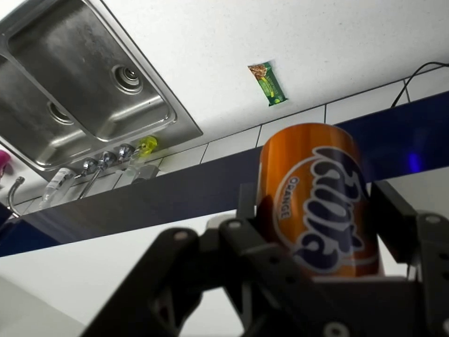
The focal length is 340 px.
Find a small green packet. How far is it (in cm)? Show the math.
Location: (261, 70)
Opposite edges: (258, 64), (277, 103)
Span in pixels = √((277 - 258)² + (103 - 64)²) = 43 px
Actual span ≈ 11.8 cm
Depth = focal length · actual span / span in pixels = 340 · 11.8 / 43 = 93.3 cm
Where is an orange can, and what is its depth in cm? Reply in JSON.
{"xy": [311, 194], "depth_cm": 14.0}
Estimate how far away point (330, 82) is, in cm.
87.2
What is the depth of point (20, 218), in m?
0.470
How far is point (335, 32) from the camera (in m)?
0.782
